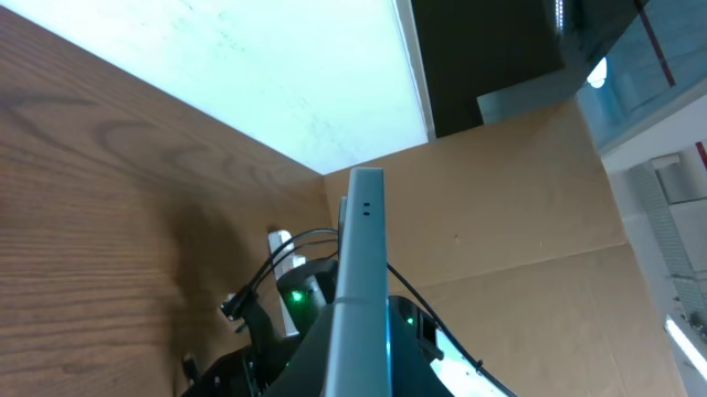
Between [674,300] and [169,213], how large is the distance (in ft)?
12.020

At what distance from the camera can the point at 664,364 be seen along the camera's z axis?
0.822m

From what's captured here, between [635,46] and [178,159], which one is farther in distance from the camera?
[635,46]

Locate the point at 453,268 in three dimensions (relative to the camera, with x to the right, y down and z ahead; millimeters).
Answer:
(269, 193, 999)

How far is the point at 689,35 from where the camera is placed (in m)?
2.263

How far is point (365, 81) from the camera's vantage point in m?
0.648

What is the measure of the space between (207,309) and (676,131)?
8.843 ft

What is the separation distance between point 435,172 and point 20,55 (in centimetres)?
89.8

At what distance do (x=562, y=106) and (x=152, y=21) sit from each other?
97.1 centimetres

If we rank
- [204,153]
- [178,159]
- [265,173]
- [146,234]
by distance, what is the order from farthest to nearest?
[265,173], [204,153], [178,159], [146,234]

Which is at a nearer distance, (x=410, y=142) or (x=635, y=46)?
(x=410, y=142)

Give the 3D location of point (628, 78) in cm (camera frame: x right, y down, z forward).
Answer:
(212.9, -94.8, 278.6)

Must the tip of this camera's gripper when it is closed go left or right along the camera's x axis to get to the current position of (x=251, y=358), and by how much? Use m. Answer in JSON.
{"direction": "left", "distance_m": 0.113}

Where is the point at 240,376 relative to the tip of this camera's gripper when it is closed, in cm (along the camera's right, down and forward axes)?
(-11.8, 14.8, 27.0)

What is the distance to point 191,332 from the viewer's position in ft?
1.521

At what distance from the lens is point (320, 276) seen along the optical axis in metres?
0.369

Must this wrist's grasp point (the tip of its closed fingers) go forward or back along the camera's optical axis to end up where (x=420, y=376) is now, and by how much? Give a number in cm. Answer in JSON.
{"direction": "back", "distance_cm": 3.6}

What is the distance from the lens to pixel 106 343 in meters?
0.352

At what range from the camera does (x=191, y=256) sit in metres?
0.500

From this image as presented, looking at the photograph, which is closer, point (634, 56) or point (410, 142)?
point (410, 142)

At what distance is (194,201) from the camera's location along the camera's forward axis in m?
0.538

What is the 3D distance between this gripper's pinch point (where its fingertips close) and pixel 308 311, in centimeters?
28.4

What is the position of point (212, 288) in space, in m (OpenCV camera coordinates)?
(-0.212, 0.131, 0.526)

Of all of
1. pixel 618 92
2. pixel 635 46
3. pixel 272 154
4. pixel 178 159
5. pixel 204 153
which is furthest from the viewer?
pixel 618 92

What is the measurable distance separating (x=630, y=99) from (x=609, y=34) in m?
2.635

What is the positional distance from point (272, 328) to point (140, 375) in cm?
14.3

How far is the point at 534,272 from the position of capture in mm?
935
